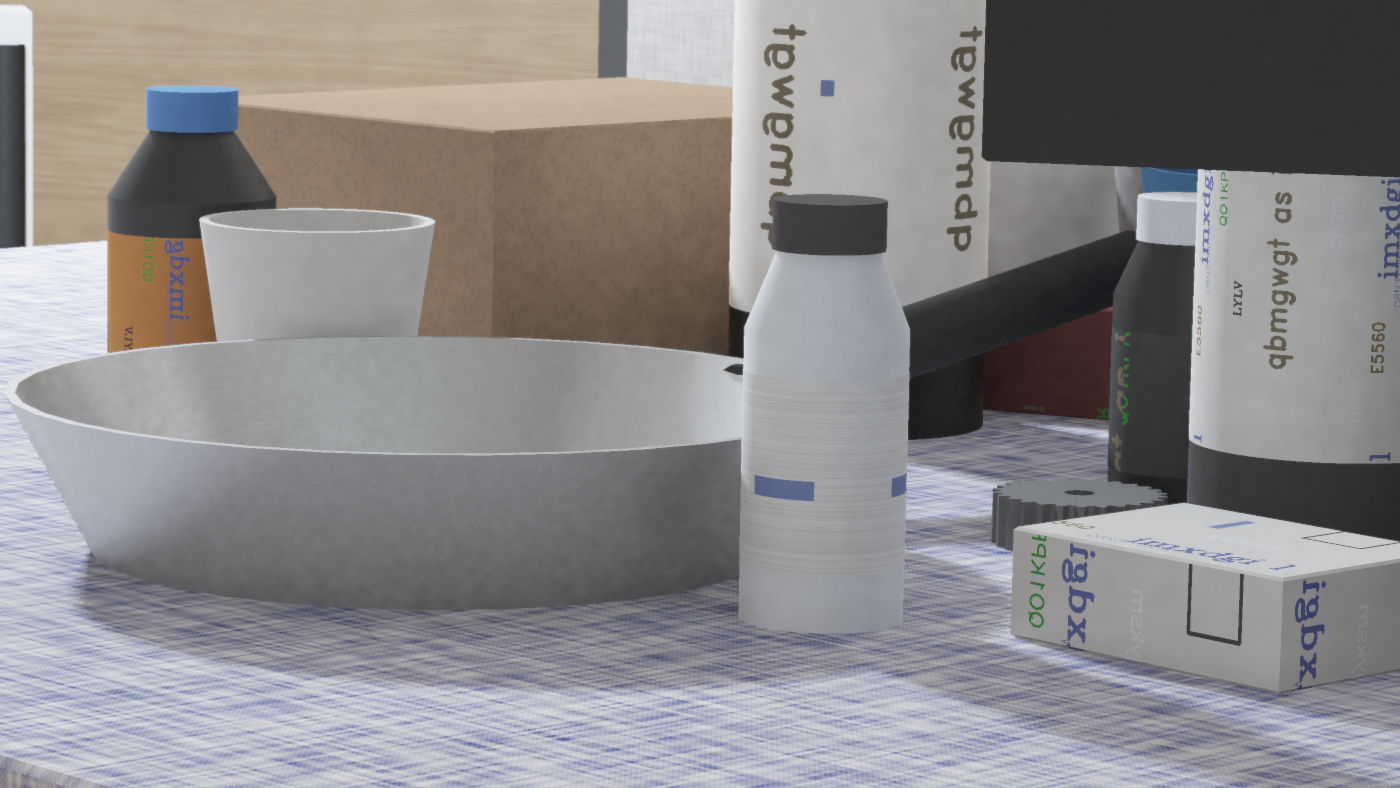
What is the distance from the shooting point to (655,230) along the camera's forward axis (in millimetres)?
1567

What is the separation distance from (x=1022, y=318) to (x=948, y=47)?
4.75 inches

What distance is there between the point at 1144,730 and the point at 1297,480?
171 millimetres

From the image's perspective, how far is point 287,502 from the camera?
114.0 cm

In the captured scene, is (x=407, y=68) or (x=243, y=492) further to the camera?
(x=407, y=68)

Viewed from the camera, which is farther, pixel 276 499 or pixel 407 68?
pixel 407 68

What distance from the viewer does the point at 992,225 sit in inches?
63.68

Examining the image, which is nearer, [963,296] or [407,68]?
[963,296]

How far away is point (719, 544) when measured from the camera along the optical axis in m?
1.188

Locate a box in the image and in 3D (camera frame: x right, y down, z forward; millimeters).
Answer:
(1212, 595), at (126, 50, 1082)

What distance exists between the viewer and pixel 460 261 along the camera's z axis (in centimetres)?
152.5

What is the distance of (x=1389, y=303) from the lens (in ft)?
3.837

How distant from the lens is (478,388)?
1.353 metres

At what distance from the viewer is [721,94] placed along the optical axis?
1.699 meters

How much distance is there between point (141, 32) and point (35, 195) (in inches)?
8.68

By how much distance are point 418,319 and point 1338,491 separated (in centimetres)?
34.2

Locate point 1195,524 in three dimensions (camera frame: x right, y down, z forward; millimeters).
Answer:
(129, 34, 1140)

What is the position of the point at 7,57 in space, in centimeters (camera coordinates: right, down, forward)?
(-55.1, -26.8, 349.1)
